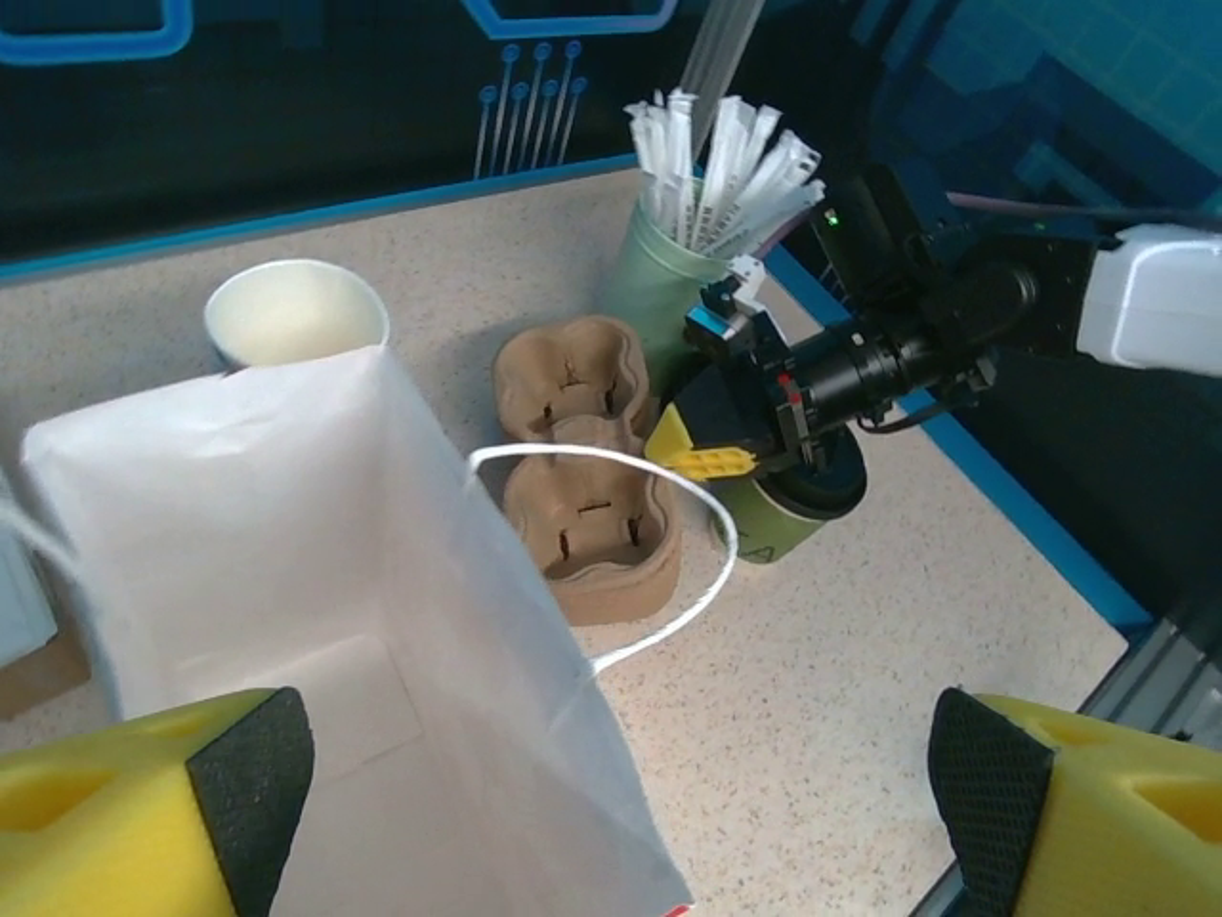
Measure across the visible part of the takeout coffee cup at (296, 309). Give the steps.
Physical size ≈ 8.7 cm
Endpoints: (204, 323), (378, 297)
Size in the image = √((378 - 204)² + (323 - 297)²) = 176 px
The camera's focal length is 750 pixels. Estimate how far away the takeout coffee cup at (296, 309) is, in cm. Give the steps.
Depth = focal length × physical size / size in the image = 750 × 8.7 / 176 = 37.1 cm
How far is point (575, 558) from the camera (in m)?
0.487
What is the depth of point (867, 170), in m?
0.413
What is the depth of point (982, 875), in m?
0.081
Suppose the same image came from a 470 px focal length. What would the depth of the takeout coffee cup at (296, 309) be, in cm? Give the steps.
Depth = focal length × physical size / size in the image = 470 × 8.7 / 176 = 23.2 cm
